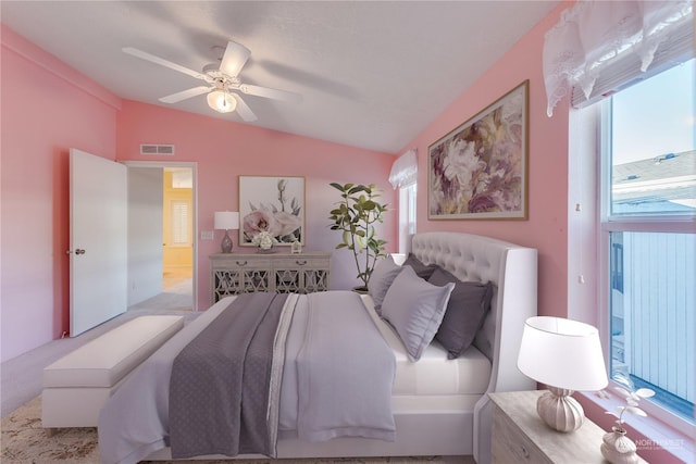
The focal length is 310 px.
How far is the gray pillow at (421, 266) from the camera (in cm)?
240.8
